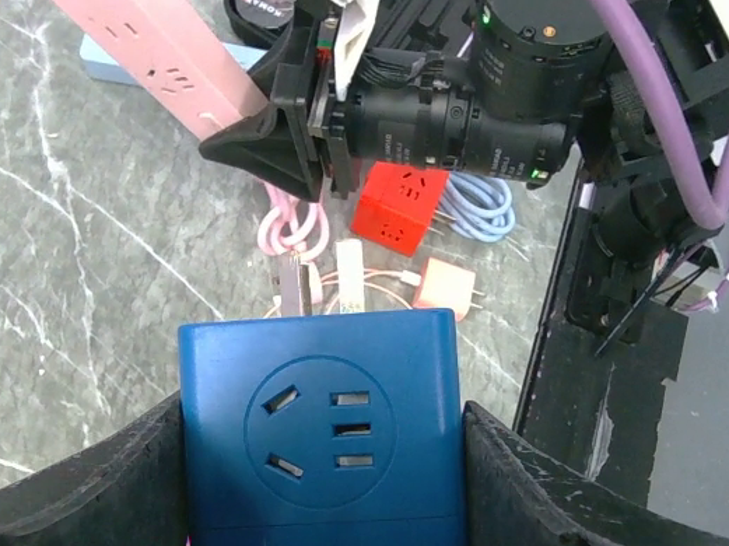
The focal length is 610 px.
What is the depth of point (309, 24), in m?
0.299
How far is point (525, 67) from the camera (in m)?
0.242
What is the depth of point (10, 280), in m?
0.471
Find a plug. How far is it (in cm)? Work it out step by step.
Location: (321, 394)
Edge pixels: (187, 465), (462, 448)
Apparent size = √((462 - 187)² + (465 - 448)²) = 276 px
Real size ≈ 5.6 cm
Distance from the camera = focal length × real size / apparent size = 610 × 5.6 / 276 = 12.4 cm
